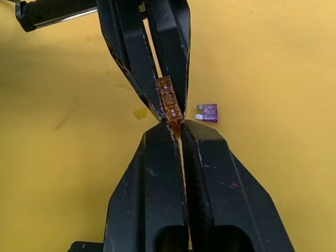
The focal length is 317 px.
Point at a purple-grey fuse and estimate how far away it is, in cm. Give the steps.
Location: (208, 113)
Endpoints: (195, 113), (217, 113)
Apparent size = 217 - 195 = 22 px
Actual size ~ 1.8 cm
Distance from the camera = focal length * actual size / apparent size = 317 * 1.8 / 22 = 25.9 cm
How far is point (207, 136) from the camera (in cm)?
8.2
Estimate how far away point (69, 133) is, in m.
0.234
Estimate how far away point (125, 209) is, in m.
0.065
